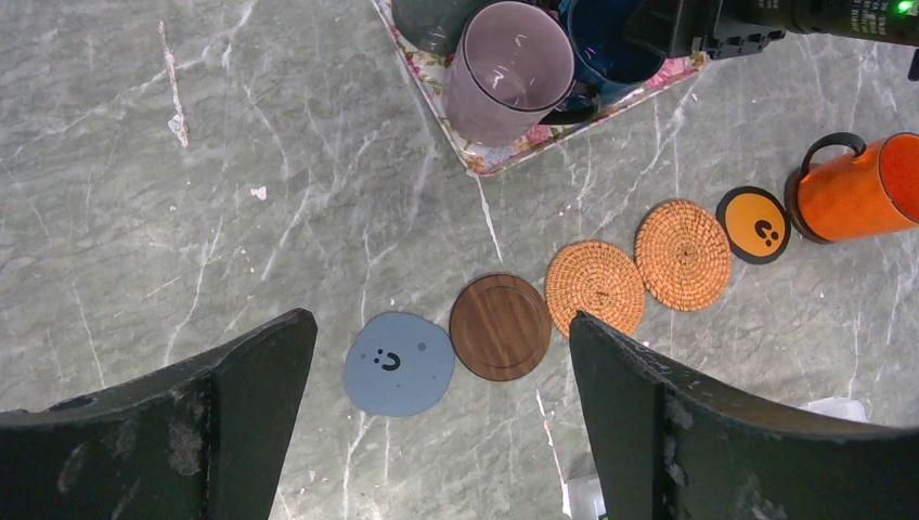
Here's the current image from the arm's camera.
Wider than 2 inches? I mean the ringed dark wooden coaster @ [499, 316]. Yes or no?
Yes
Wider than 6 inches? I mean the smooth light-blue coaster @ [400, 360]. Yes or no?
No
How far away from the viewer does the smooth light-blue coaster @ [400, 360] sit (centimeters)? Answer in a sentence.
Along the camera's viewing axis, the smooth light-blue coaster @ [400, 360] is 37.7 centimeters out.
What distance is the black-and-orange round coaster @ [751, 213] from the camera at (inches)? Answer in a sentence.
The estimated depth of the black-and-orange round coaster @ [751, 213] from the camera is 19.0 inches.
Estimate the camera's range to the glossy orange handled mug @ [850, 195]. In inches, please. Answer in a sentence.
Measured from the camera, the glossy orange handled mug @ [850, 195] is 17.1 inches away.
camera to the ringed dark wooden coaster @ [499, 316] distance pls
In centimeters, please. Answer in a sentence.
In camera coordinates, the ringed dark wooden coaster @ [499, 316] has a depth of 39.8 centimeters.
